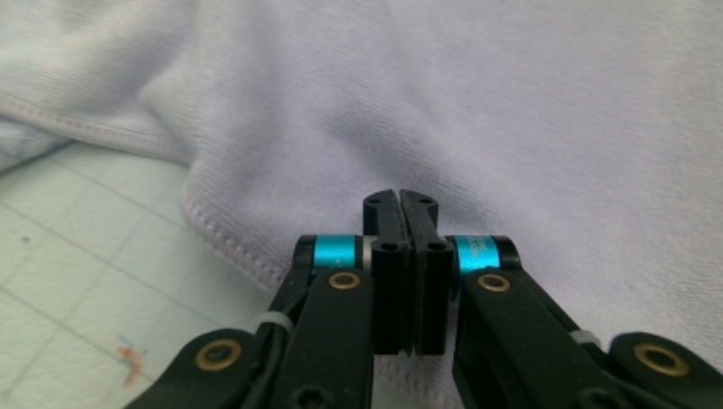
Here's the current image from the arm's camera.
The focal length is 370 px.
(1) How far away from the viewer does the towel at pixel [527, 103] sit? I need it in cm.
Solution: 14.5 centimeters
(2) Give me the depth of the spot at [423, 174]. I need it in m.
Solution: 0.114 meters
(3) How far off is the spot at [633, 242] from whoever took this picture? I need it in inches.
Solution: 4.2 inches
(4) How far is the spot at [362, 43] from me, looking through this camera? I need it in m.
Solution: 0.147 meters
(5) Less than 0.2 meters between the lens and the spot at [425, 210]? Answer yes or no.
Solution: yes
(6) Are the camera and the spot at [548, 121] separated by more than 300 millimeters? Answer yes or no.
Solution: no
